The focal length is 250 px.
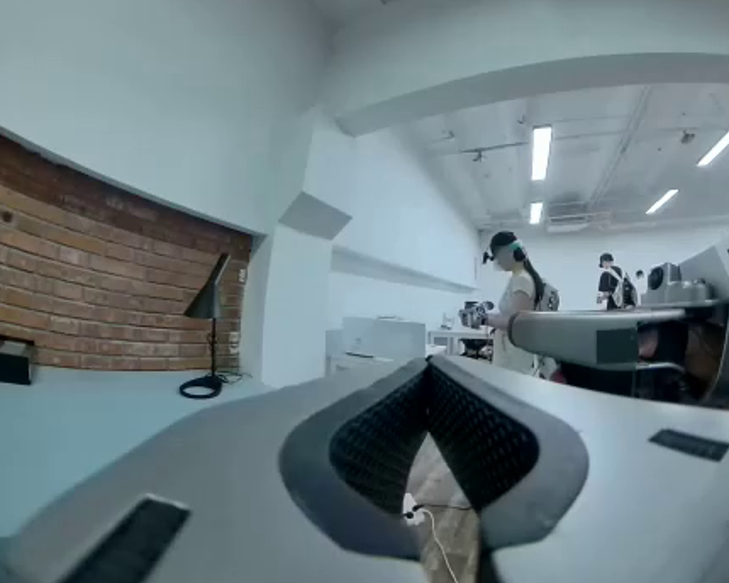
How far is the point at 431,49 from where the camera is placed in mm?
898

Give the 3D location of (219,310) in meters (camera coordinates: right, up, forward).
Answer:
(-0.522, -0.084, 0.920)

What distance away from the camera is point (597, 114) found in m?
1.683

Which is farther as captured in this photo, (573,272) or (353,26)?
(573,272)

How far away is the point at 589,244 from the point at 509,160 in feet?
9.472

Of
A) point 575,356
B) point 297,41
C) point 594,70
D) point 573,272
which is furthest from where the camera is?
point 573,272

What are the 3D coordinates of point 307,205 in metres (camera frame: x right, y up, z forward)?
(-0.289, 0.407, 1.217)

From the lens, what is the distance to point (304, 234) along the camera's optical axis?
1368 mm

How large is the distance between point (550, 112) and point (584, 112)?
0.462m

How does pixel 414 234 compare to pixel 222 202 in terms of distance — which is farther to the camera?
pixel 414 234

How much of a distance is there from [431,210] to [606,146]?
2.960 meters

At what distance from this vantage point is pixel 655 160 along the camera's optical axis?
2081 mm

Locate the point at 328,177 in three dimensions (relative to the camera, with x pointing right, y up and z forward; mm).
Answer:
(-209, 584, 1257)

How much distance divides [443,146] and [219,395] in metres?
3.245

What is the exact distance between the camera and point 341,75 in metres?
1.244

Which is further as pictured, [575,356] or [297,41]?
[297,41]

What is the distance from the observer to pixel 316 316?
57.59 inches

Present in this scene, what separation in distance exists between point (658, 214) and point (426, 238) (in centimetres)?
549.7

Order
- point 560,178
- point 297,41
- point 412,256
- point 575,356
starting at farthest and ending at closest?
1. point 560,178
2. point 412,256
3. point 297,41
4. point 575,356

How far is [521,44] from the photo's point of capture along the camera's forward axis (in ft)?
2.104

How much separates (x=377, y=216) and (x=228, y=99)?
1.353 metres

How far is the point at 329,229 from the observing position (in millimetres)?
1455

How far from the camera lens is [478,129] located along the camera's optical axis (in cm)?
237.2
